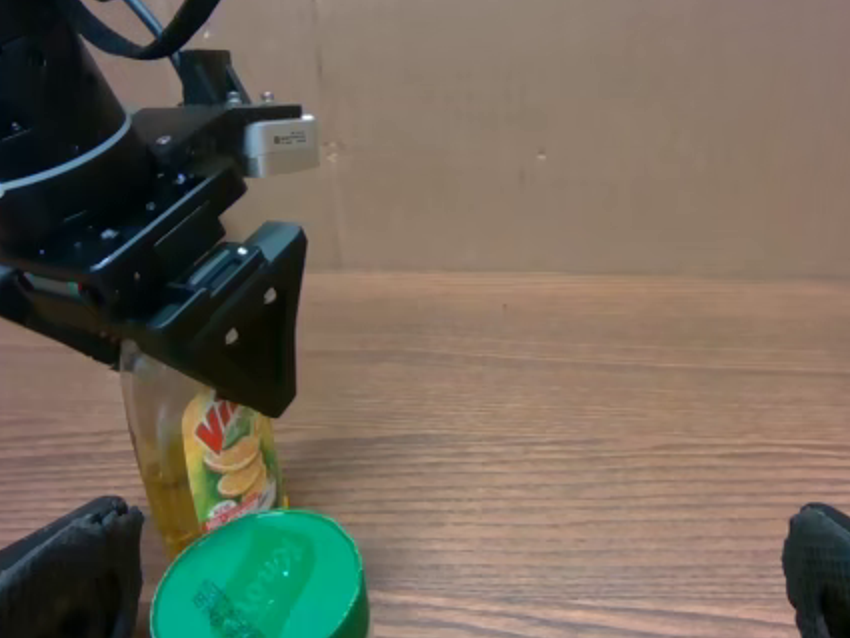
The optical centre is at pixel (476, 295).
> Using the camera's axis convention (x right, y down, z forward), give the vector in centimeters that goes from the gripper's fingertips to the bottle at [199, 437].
(-11.5, 2.4, 17.4)
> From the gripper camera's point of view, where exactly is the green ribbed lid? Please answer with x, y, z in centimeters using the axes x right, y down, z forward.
(-6.8, 9.5, 20.6)
